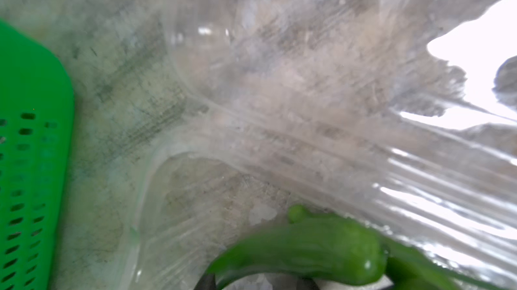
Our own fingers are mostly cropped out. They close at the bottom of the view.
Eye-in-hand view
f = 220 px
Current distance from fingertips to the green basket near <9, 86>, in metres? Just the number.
0.142
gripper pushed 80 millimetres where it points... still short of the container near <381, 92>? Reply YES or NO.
NO
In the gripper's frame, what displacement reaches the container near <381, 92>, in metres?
right 0.057; up 0.070; forward 0.041
